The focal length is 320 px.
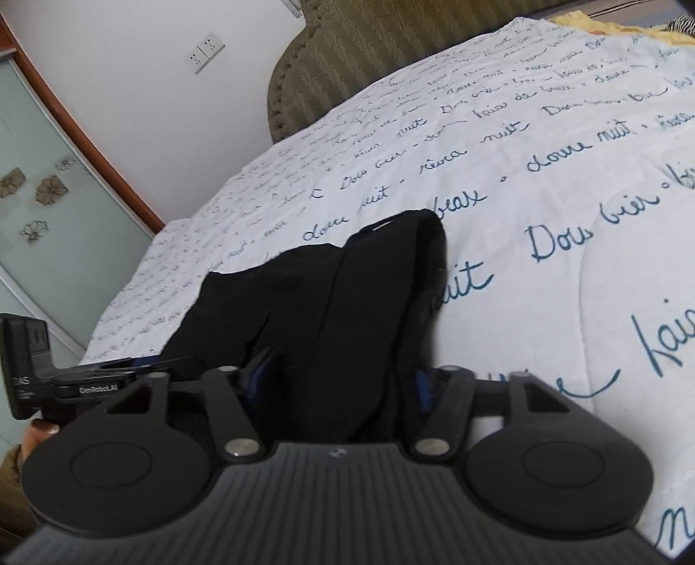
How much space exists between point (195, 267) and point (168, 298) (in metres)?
0.08

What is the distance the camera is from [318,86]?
3.250ft

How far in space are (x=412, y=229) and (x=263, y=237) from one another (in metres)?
0.29

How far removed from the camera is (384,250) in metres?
0.15

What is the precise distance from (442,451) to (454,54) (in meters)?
0.73

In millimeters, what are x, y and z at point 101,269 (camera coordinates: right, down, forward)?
(-1094, -57, 1152)

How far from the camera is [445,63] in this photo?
19.74 inches

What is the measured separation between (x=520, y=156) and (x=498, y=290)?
12.2cm

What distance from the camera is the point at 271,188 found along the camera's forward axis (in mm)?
561

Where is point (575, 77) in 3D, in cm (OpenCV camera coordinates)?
(24.8, -22.1, 22.8)

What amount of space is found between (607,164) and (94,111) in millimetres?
1785

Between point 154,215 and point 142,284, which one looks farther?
point 154,215

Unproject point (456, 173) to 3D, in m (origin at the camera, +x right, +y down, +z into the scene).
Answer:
(0.086, -0.084, 0.231)

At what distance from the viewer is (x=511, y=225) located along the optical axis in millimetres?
161

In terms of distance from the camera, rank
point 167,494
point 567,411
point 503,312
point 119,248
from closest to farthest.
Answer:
point 167,494 < point 567,411 < point 503,312 < point 119,248

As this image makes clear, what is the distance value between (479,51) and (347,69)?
24.04 inches

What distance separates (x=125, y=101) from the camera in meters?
1.03

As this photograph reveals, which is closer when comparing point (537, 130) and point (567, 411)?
point (567, 411)

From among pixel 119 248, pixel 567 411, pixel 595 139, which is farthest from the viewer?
pixel 119 248

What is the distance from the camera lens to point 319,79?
97.3 cm

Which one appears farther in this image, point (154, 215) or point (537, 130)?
point (154, 215)

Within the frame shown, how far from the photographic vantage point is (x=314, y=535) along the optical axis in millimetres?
37

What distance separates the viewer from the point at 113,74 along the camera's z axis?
3.050 feet
